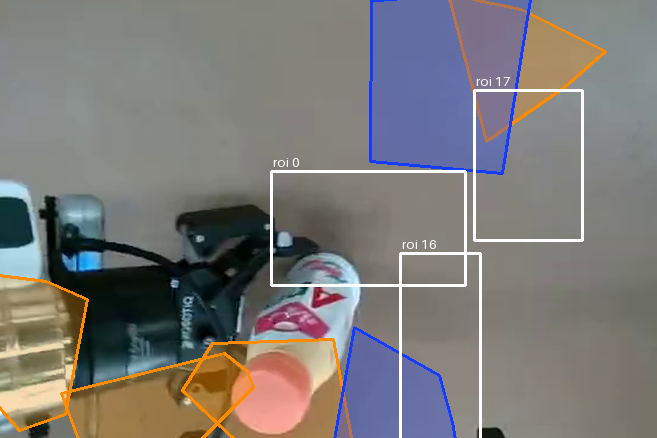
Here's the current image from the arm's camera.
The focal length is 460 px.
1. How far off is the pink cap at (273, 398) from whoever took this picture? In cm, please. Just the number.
24
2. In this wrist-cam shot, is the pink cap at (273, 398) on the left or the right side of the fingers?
left
